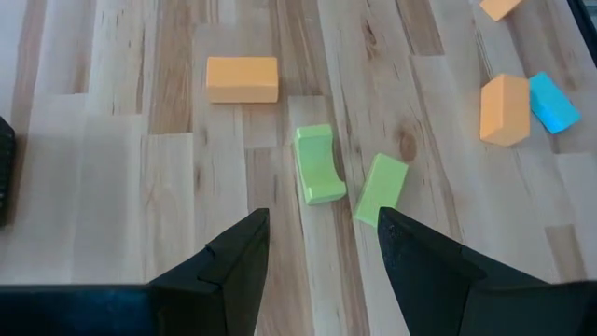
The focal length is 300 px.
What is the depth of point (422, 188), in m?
0.279
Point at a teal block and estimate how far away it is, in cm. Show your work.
Position in the image: (554, 110)
Edges: (530, 80), (568, 127)
Size in the image = sqrt((568 - 530)^2 + (127 - 80)^2) = 60 px
True size ≈ 6.0 cm
Distance from the camera = focal length * true size / size in the image = 300 * 6.0 / 60 = 30.0 cm
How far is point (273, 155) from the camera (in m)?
0.272
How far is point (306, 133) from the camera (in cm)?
24.9
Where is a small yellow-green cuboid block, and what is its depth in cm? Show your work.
Position in the image: (324, 188)
Edges: (310, 126), (327, 201)
Size in the image = sqrt((327 - 310)^2 + (201 - 126)^2) = 77 px
True size ≈ 6.3 cm
Distance from the camera = focal length * true size / size in the image = 300 * 6.3 / 77 = 24.5 cm
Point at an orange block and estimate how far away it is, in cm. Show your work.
Position in the image: (241, 80)
Edges: (206, 79), (278, 79)
Size in the image = 278 - 206 = 72 px
True size ≈ 6.1 cm
Distance from the camera = focal length * true size / size in the image = 300 * 6.1 / 72 = 25.4 cm
